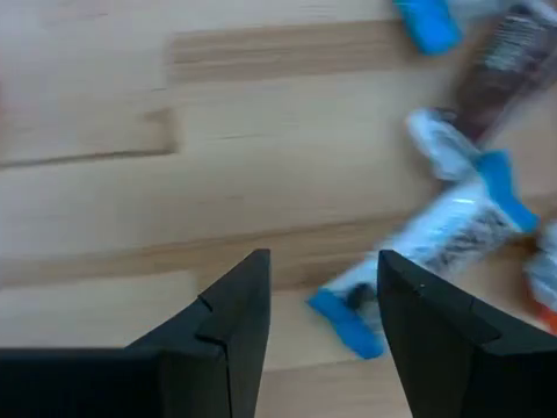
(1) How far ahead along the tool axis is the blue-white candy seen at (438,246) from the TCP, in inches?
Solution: 1.1
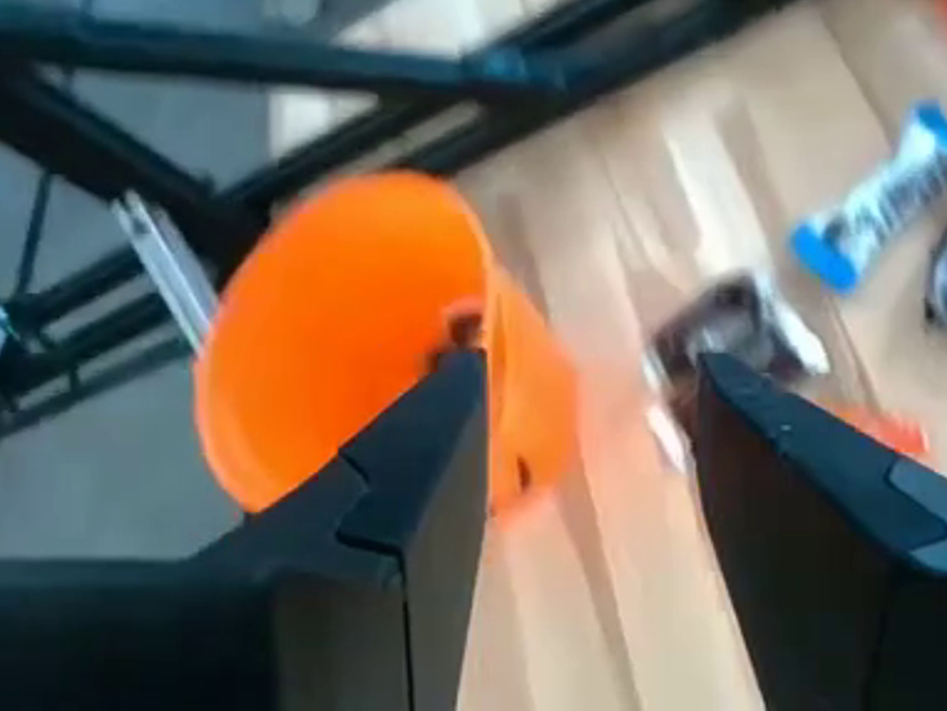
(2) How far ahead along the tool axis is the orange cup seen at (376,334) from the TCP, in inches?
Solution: 10.8
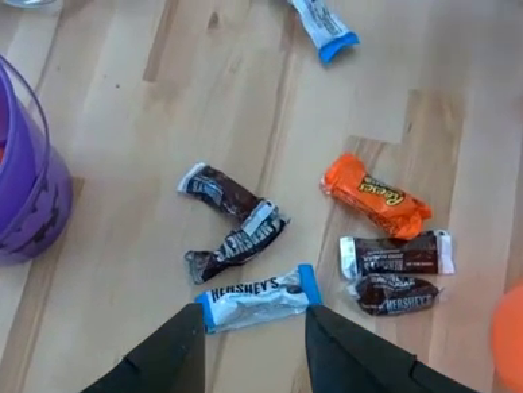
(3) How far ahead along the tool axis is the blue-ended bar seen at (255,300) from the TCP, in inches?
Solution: 6.8
